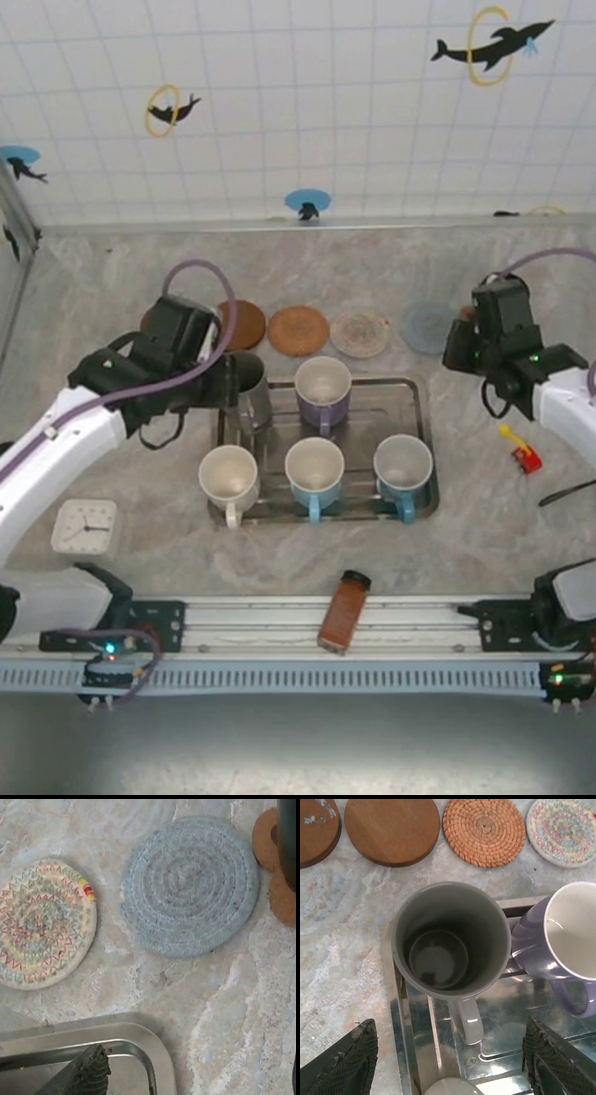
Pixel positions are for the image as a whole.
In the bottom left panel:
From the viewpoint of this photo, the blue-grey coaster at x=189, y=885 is 10 in away.
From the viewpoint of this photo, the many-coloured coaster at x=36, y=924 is 12 in away.
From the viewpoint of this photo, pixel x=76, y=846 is 12 in away.
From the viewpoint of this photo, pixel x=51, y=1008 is 11 in away.
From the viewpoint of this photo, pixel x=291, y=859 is 8 in away.
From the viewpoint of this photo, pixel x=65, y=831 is 13 in away.
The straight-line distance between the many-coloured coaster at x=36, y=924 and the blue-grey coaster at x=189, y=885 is 5 in.
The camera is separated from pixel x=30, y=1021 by 11 in.
